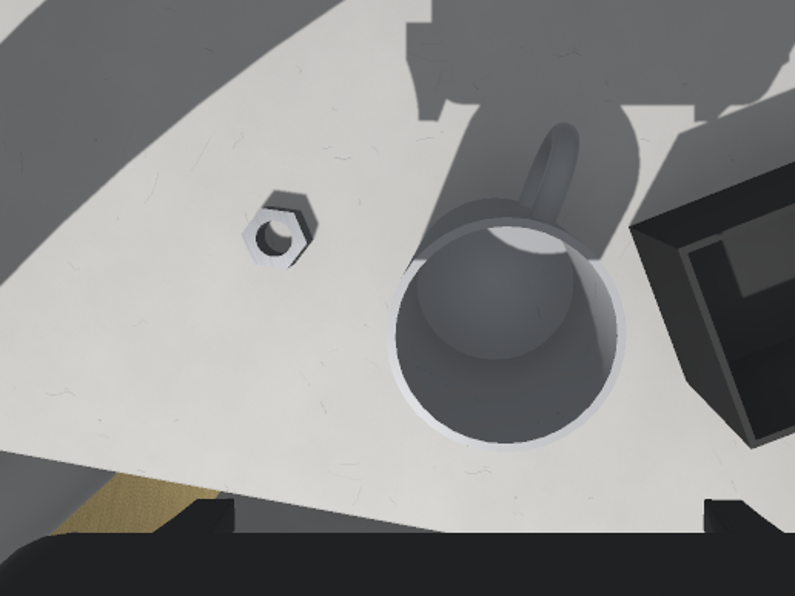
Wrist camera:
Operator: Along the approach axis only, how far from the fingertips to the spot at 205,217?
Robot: 17.3 cm.
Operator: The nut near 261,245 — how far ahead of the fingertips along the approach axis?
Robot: 16.4 cm.
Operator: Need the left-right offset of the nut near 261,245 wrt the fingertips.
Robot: 9.5 cm to the left.
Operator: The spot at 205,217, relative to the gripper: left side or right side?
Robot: Left.
